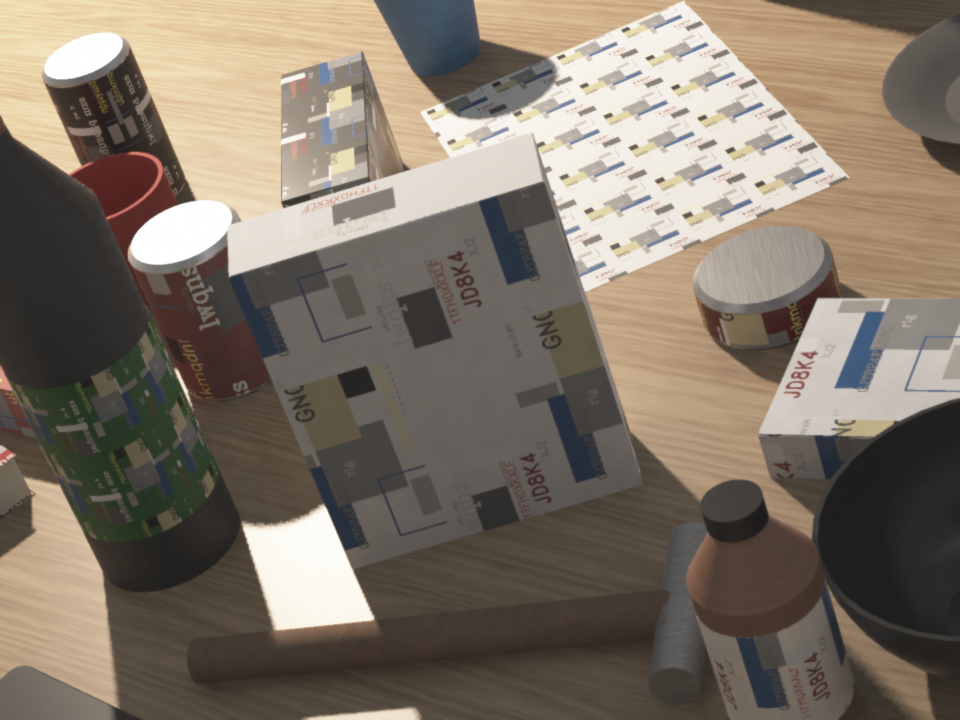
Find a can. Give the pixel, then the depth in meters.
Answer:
(198, 300), 1.618 meters

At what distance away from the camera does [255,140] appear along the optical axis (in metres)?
1.930

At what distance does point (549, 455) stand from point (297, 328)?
16.6 cm

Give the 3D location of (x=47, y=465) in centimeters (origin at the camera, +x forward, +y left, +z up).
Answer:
(167.0, 27.6, -6.7)

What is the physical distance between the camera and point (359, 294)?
139.1 cm

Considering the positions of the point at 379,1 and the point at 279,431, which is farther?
the point at 379,1

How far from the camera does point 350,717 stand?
55.02 inches

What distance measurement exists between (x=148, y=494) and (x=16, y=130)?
63.9 cm

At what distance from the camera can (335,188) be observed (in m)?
1.657

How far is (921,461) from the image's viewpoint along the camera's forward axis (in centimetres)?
135.2

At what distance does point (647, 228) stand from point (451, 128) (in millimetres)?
230

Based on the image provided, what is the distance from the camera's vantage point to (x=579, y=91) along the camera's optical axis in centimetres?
185.1

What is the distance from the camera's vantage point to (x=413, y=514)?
4.847ft

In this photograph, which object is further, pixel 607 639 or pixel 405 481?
pixel 405 481

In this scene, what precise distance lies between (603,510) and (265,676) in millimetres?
211

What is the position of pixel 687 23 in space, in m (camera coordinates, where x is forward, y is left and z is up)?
(1.883, -0.149, 0.242)

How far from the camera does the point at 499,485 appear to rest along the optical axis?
57.94 inches

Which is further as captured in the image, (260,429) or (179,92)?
(179,92)
